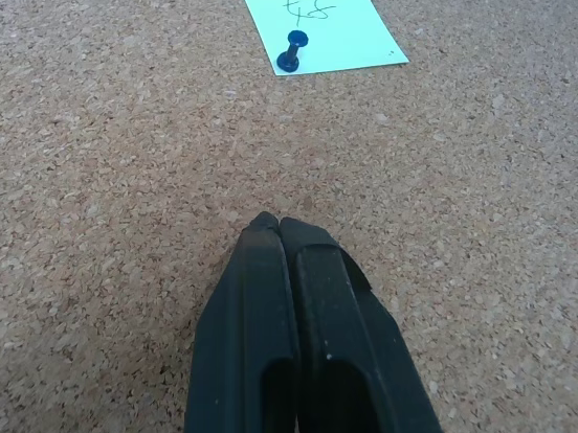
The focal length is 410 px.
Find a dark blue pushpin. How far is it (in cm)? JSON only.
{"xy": [291, 52], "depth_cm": 13.7}
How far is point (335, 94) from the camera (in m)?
0.14
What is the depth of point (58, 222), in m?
0.10
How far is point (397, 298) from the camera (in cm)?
10.3
